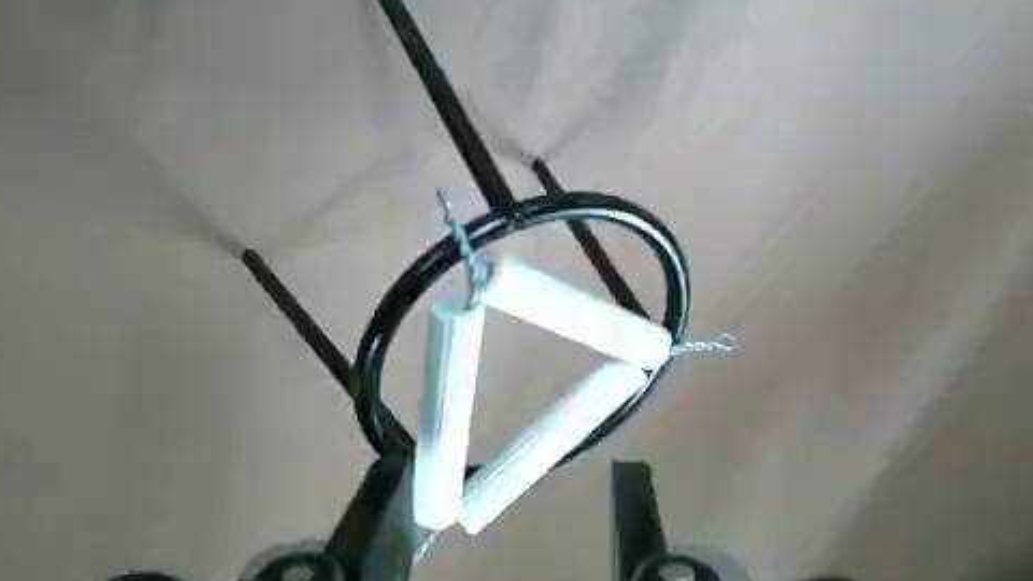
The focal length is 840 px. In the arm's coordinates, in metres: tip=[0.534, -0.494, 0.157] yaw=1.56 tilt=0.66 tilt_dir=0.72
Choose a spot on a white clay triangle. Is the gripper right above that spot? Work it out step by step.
White clay triangle: pixel (558, 315)
Spot straight below the gripper: (319, 147)
Offset right in the image ≈ 0.022 m
Offset up in the image ≈ 0.018 m, after correcting for the viewing angle (in raw pixels, the point is below the landing spot)
Image right, in the arm's axes = (cos(yaw), sin(yaw)) = (cos(1.56), sin(1.56)) = (0.011, 1.000)
Image up, in the arm's axes = (-sin(yaw), cos(yaw)) = (-1.000, 0.011)
Move = offset right × image right + offset up × image up = 0.022 × (0.011, 1.000) + 0.018 × (-1.000, 0.011) = (-0.018, 0.022) m
Goal = tip + move = (0.534, -0.494) + (-0.018, 0.022) = (0.516, -0.472) m
Distance to move = √((-0.018)² + 0.022²) = 0.028 m
Lined up (within 0.02 m)? 0.028 ≥ 0.02, so no
